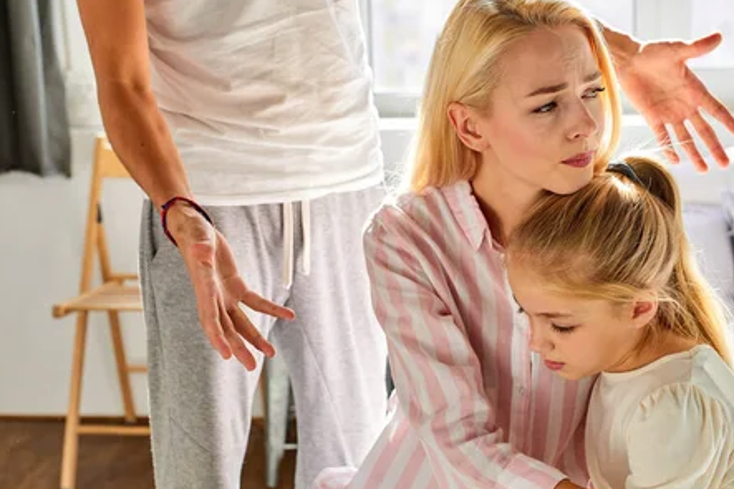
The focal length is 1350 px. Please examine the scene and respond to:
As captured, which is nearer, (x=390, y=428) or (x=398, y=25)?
(x=390, y=428)

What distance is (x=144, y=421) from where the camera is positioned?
13.7ft

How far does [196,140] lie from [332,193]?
0.20 metres

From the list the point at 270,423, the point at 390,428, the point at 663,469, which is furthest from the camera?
the point at 270,423

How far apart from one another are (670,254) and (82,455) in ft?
9.20

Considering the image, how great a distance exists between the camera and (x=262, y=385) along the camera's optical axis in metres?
3.71

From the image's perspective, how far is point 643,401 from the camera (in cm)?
144

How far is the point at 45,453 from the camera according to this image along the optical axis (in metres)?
4.02

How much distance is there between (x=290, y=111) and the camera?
6.09 ft

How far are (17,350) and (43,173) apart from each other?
0.62m

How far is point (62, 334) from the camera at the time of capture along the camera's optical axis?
4.21 m

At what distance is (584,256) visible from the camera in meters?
1.47

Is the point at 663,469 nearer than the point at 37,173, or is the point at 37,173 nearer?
the point at 663,469

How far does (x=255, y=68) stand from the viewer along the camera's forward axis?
1.84m

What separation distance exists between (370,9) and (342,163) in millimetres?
2280

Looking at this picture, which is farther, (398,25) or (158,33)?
(398,25)

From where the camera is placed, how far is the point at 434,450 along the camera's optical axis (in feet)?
5.09

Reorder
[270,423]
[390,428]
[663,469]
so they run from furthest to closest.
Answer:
[270,423] → [390,428] → [663,469]

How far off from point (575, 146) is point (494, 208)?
5.8 inches

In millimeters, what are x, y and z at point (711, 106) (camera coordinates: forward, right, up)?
(1787, 458, 183)

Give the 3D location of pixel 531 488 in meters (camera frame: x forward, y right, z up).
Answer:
(1.46, 0.18, -0.27)

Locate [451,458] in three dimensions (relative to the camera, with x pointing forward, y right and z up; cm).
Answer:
(153, 10, -24)

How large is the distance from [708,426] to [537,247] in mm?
266
